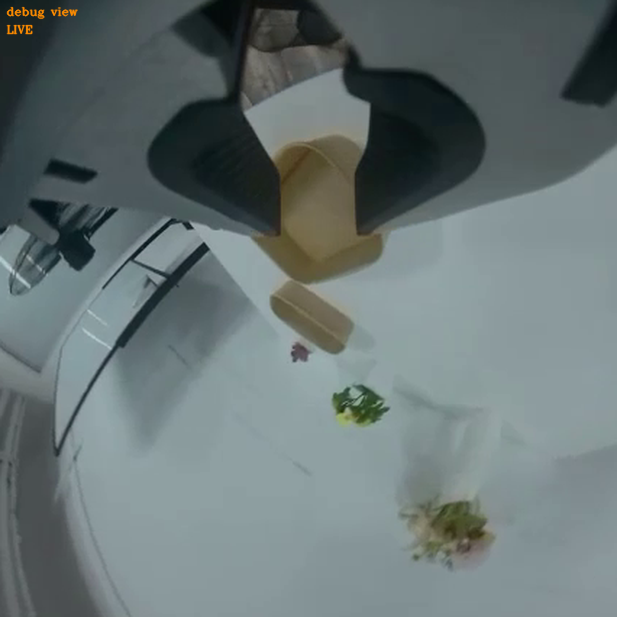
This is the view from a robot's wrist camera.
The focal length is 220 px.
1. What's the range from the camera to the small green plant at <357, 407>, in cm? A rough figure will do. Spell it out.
forty-three centimetres
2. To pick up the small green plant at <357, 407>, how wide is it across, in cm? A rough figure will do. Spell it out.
ten centimetres
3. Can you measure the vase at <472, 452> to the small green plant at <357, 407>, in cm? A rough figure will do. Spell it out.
twenty-five centimetres
